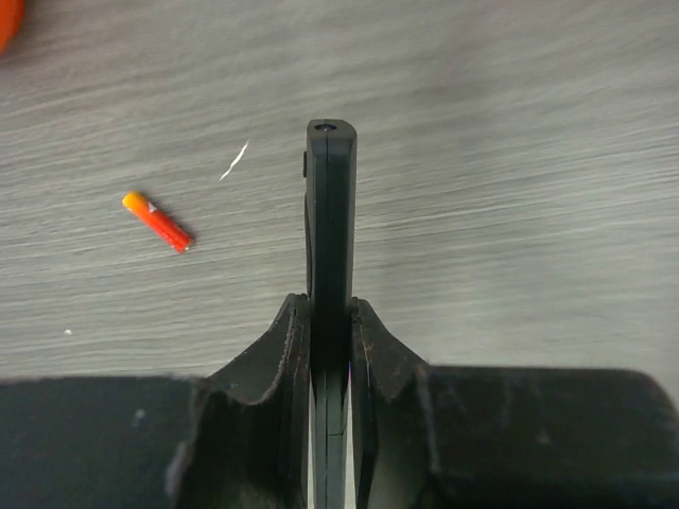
- the spot at pixel x=350, y=198 depth from viewpoint (mm): 105
- deeper of the spot at pixel x=335, y=152 and the spot at pixel x=575, y=35: spot at pixel x=575, y=35
- farther from lens, the spot at pixel x=550, y=320 or the spot at pixel x=298, y=454: spot at pixel x=550, y=320
- the spot at pixel x=94, y=223 depth value (mm): 240
